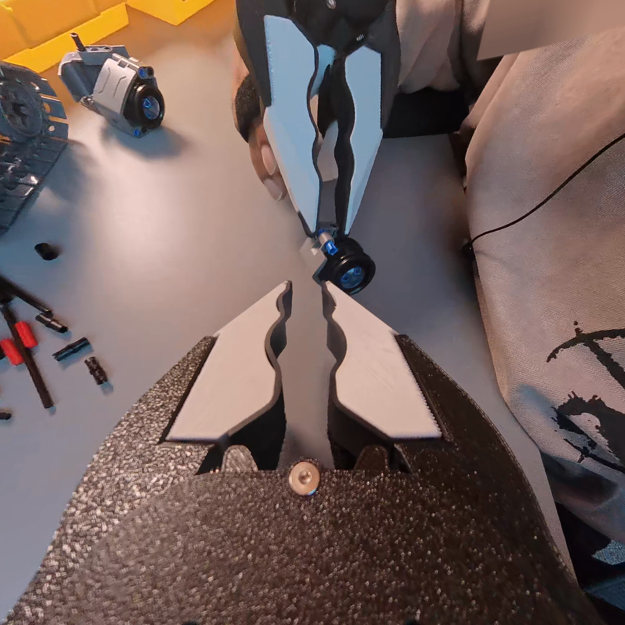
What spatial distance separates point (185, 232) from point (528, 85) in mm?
261

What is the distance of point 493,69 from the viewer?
25.9cm

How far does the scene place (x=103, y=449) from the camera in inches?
2.43

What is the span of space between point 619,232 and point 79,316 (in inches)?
12.25

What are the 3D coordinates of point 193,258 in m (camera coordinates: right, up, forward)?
(-0.084, 0.038, 0.186)

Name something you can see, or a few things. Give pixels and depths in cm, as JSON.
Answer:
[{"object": "black tracked chassis", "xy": [23, 128], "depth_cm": 18.4}, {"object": "black wheel", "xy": [136, 105], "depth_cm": 19.9}]

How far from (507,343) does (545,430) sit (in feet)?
0.19

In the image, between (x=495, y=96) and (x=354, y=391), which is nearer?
(x=354, y=391)

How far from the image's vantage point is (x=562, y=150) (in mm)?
170

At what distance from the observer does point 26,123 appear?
186 mm

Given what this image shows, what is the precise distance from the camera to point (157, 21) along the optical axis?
29.4cm

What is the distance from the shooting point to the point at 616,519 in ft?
0.60

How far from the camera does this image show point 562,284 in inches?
6.38

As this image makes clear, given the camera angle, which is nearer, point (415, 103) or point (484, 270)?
point (484, 270)

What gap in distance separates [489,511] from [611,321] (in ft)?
0.53

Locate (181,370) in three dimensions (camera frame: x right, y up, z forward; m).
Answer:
(-0.041, -0.018, 0.081)

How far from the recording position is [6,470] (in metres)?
0.12

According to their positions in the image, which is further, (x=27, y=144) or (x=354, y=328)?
(x=27, y=144)
